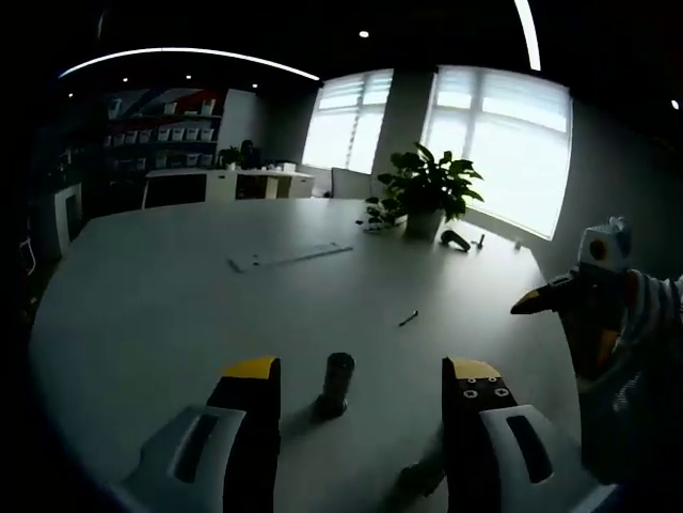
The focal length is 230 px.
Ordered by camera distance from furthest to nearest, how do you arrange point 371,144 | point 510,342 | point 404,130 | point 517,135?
point 371,144 > point 404,130 > point 517,135 > point 510,342

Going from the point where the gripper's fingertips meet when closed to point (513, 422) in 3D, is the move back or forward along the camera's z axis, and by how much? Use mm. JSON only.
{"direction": "back", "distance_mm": 69}

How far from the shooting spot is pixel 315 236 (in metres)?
0.588

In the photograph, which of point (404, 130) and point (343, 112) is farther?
point (343, 112)

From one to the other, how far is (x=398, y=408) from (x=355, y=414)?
0.042 meters

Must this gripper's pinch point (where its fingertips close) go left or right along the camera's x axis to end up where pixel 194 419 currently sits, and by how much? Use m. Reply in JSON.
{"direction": "left", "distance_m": 0.057}

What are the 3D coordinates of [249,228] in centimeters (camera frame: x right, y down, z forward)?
(-28.3, -8.7, 54.1)

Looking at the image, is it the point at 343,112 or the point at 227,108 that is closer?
the point at 343,112

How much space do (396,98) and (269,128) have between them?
11.528 feet

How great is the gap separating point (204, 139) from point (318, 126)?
2.481m

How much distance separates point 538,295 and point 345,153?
11.858ft

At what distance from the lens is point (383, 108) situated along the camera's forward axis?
2.729 m

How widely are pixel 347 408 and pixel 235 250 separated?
36.7cm

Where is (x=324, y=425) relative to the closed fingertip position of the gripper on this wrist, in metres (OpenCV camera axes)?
(-0.030, 0.077, 0.035)

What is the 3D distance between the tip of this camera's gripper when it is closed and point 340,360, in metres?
0.035

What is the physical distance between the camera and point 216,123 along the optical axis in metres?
3.540

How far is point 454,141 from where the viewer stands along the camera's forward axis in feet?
7.178

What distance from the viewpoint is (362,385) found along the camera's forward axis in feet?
0.656

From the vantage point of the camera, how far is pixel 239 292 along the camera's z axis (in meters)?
0.292

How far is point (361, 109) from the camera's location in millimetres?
2982

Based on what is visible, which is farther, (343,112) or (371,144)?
(343,112)

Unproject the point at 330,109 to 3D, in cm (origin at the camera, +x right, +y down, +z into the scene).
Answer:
(-48.3, -273.0, 338.9)

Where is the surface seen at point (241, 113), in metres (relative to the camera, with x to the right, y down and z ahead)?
(-2.620, -3.349, 3.831)

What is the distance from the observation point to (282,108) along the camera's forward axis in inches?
165.75

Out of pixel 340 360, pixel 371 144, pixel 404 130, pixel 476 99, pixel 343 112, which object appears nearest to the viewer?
pixel 340 360

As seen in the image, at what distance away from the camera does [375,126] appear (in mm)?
2895

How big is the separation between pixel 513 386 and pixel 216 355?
0.357 meters
